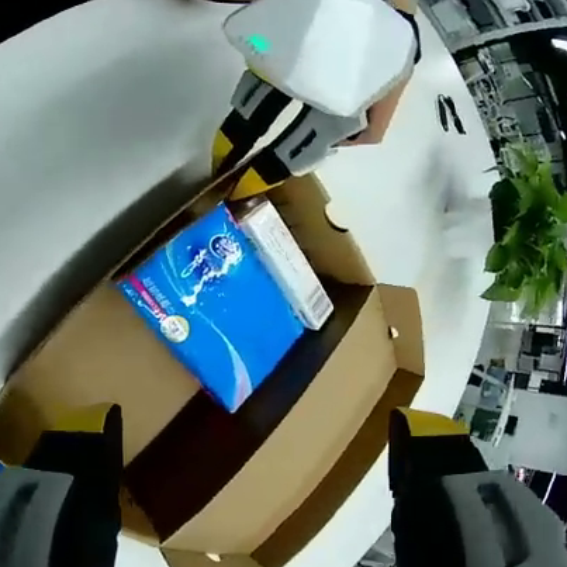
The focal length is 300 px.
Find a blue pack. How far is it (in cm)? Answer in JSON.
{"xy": [220, 304], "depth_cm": 20.7}
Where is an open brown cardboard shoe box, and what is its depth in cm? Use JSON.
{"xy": [335, 400], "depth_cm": 24.2}
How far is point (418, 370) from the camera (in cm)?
30.1
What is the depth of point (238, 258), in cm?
21.5
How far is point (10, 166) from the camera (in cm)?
17.7
